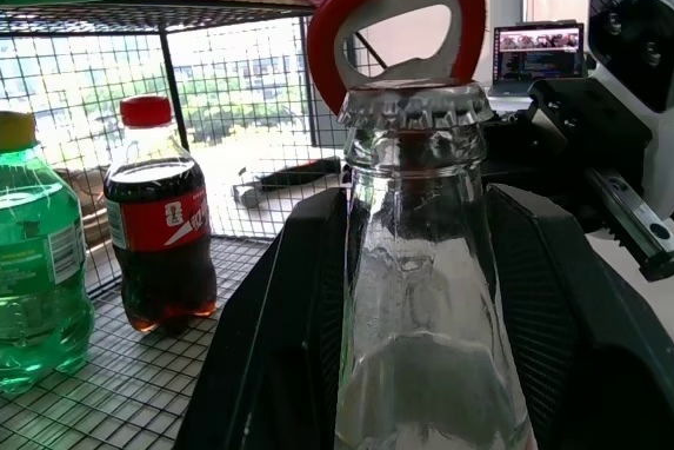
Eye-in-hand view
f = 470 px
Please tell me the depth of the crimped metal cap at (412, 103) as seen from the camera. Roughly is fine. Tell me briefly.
The distance between the lens and the crimped metal cap at (412, 103) is 3 in.
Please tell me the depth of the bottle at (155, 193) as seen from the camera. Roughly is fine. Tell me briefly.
The distance between the lens and the bottle at (155, 193) is 11 in.
